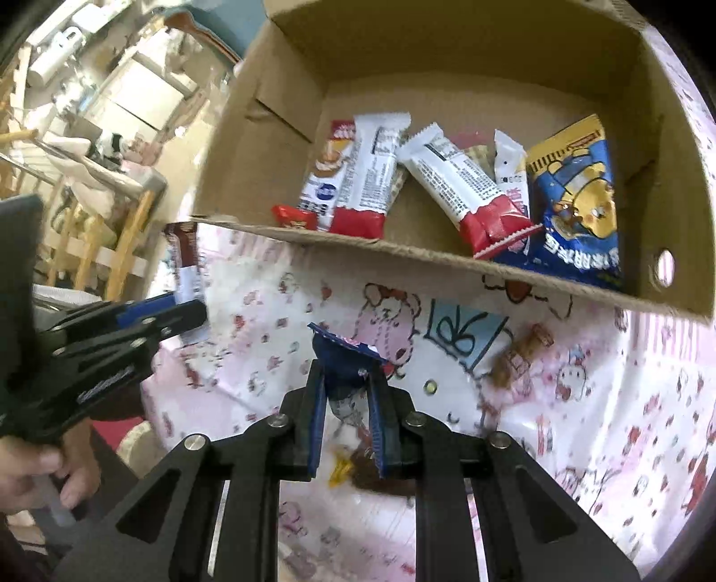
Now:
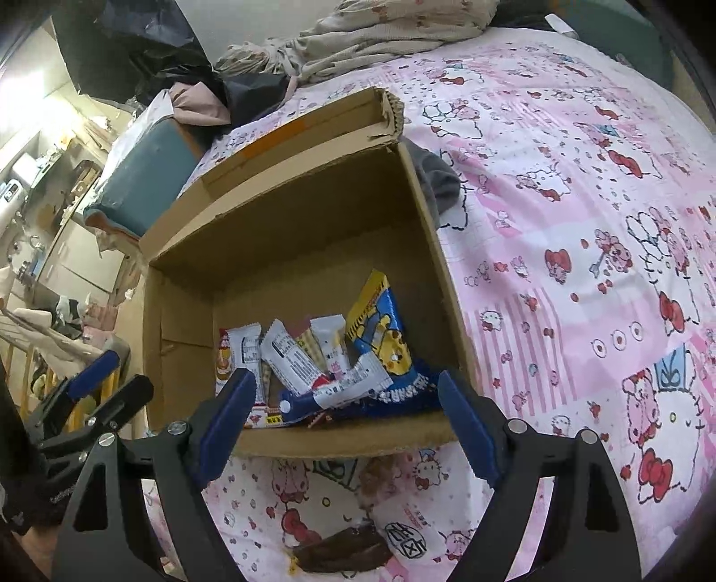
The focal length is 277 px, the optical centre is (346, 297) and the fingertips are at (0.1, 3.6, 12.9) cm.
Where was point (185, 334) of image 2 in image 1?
[286, 109]
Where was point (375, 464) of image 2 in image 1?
[533, 344]
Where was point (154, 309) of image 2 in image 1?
[257, 66]
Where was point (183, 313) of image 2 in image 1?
[292, 84]
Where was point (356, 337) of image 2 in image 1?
[545, 172]
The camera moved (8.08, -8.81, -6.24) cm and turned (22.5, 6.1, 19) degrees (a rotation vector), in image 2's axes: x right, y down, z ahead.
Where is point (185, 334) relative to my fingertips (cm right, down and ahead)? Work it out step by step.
Match in image 1: (286, 109)
Lens distortion: too large to triangulate
Depth by eye ≈ 27.7 cm
Right of the camera ≈ -18.5 cm
Down from the camera ≈ 4.2 cm
From the fingertips = (right, down, depth) − fingertips = (-18.5, 4.2, 27.7) − (0.1, 3.6, 12.9) = (-18.6, 0.6, 14.8) cm
Between the fingers? no
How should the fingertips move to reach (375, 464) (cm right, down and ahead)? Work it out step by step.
Match in image 1: (533, 344)
Lens distortion: too large to triangulate
Depth by eye ≈ 20.3 cm
Right of the camera ≈ 2.5 cm
Down from the camera ≈ 14.2 cm
From the fingertips = (right, down, depth) − fingertips = (2.5, 14.2, 20.3) − (0.1, 3.6, 12.9) = (2.4, 10.6, 7.4) cm
Between the fingers? no
